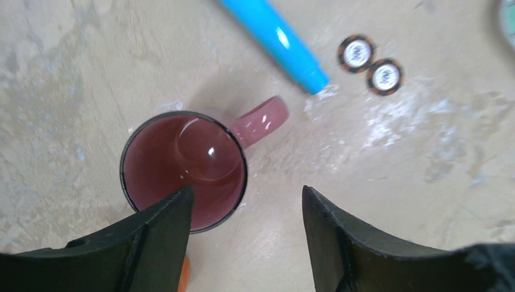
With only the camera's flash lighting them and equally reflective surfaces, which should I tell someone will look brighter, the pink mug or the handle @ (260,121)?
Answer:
the handle
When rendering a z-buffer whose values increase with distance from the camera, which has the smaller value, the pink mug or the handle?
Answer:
the handle
